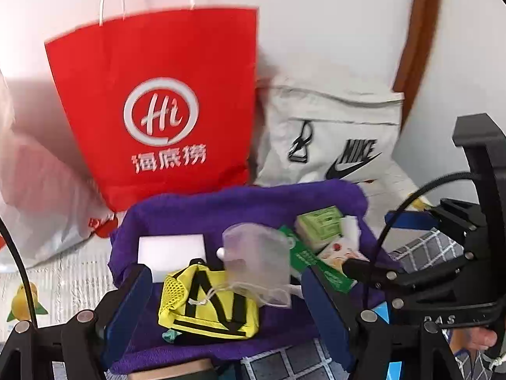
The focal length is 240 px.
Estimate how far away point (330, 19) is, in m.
0.327
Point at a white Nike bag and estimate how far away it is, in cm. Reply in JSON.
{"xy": [340, 137], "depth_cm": 33.2}
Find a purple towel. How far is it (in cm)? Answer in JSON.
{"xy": [191, 215], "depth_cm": 32.7}
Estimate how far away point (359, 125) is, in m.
0.338
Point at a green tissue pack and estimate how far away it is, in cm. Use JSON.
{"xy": [318, 227], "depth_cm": 30.5}
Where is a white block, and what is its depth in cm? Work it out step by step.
Position in the image: (170, 252)
Edge pixels: (137, 260), (205, 255)
Span in pixels = √((205 − 137)² + (260 − 255)²) = 68 px
Actual span ≈ 8.0 cm
Distance from the camera = focal length × actual span ÷ span in pixels = 240 × 8.0 ÷ 68 = 28.2 cm
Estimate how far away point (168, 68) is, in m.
0.210
